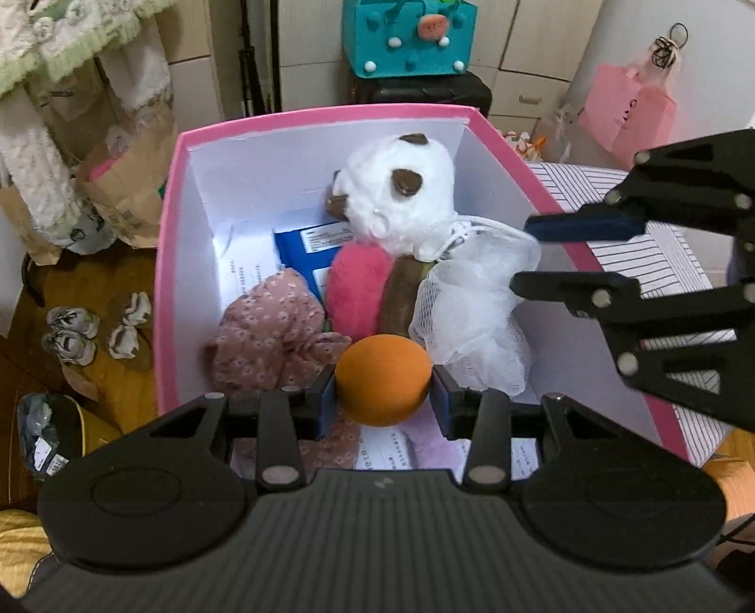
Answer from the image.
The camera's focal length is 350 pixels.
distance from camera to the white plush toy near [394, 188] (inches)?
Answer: Roughly 7.1 inches.
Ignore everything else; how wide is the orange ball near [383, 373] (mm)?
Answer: roughly 37 millimeters
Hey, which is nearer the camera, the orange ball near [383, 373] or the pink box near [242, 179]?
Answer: Pretty sure it's the orange ball.
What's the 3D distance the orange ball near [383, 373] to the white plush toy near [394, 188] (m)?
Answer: approx 0.098 meters
